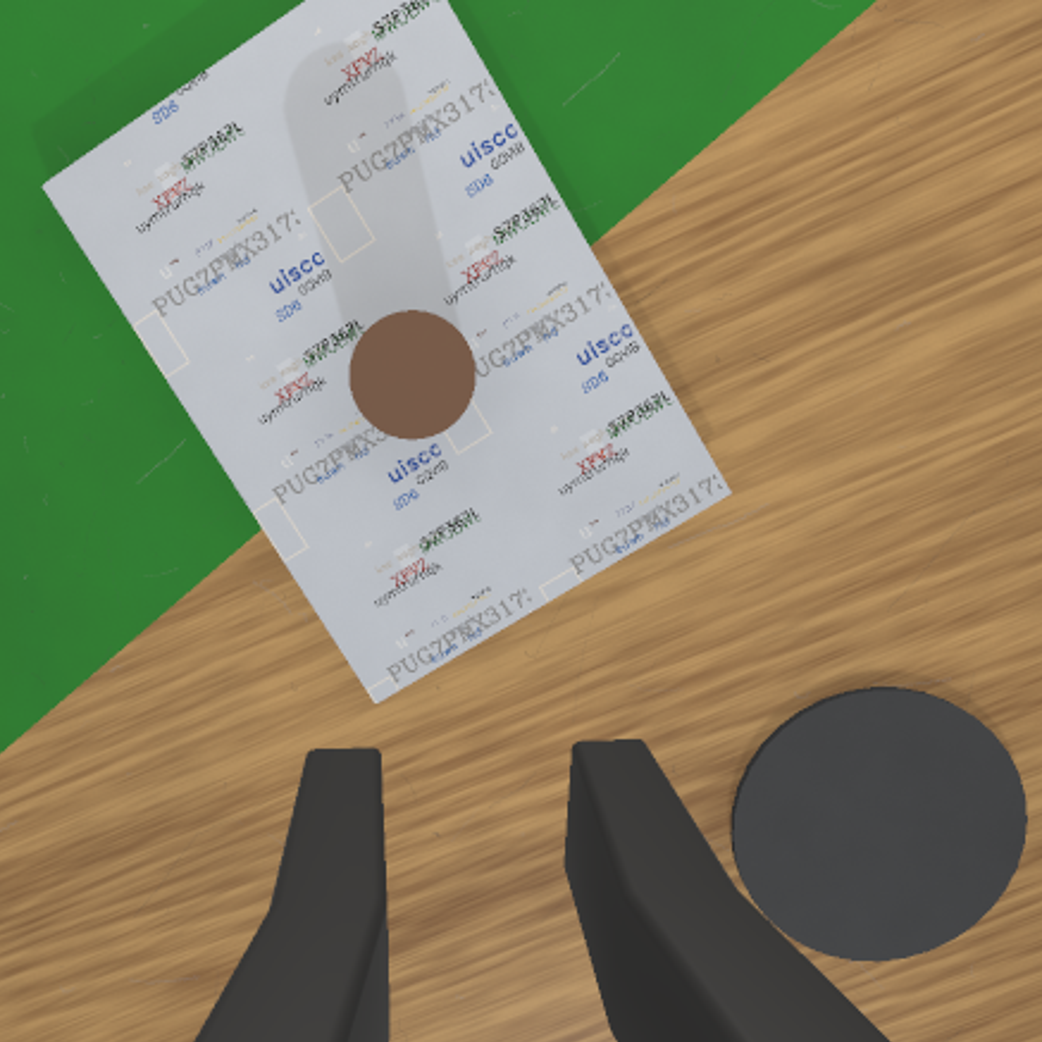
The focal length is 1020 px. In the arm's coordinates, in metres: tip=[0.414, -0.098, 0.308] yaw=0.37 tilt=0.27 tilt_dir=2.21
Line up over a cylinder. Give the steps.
Cylinder: pixel (413, 375)
Going straight down, the gripper lands at: (449, 522)
Offset right in the picture ≈ -0.009 m
Offset up in the picture ≈ 0.048 m
Picture right, in the arm's axes = (cos(yaw), sin(yaw)) = (cos(0.37), sin(0.37)) = (0.932, 0.362)
Picture up, in the arm's axes = (-sin(yaw), cos(yaw)) = (-0.362, 0.932)
Move = offset right · picture right + offset up · picture up = -0.009 · (0.932, 0.362) + 0.048 · (-0.362, 0.932) = (-0.026, 0.041) m
Goal = tip + move = (0.414, -0.098) + (-0.026, 0.041) = (0.388, -0.057) m
Distance to move = √((-0.026)² + 0.041²) = 0.049 m
Lined up already (within 0.02 m)? 0.049 ≥ 0.02, so no
